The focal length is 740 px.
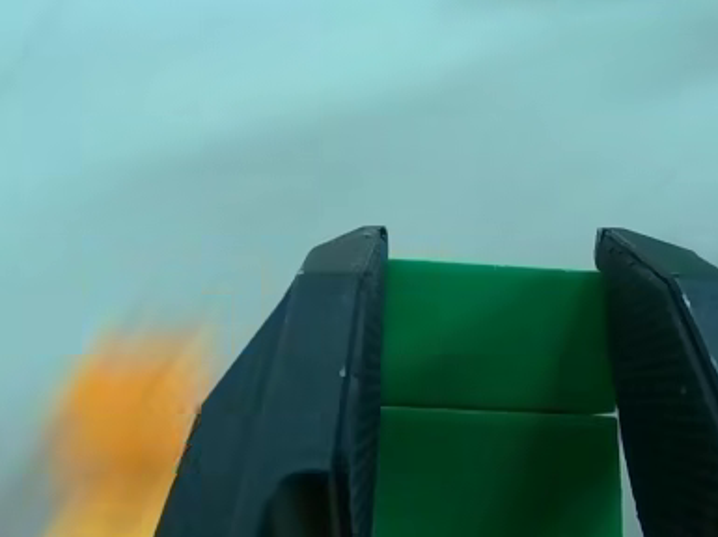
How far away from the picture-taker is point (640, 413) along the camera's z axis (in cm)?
7.7

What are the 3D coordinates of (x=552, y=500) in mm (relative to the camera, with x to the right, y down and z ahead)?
(24, 28, 90)

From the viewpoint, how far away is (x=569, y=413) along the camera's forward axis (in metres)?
0.091

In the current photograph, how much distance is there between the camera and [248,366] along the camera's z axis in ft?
0.226

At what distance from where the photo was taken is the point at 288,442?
0.062 m

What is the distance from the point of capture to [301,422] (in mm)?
63

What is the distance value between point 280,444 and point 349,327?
1.4 cm

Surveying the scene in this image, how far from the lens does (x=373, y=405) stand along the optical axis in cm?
7.9

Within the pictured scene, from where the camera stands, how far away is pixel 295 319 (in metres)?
0.072

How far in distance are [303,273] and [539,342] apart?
0.032 meters

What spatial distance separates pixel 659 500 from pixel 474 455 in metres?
0.026

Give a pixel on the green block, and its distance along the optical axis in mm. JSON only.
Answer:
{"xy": [497, 394], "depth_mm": 92}

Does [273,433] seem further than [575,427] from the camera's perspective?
No

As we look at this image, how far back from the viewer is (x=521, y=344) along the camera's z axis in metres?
0.093

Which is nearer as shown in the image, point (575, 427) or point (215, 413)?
point (215, 413)

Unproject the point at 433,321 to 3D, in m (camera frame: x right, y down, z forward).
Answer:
(0.010, 0.007, 0.094)

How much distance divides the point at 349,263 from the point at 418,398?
21 mm
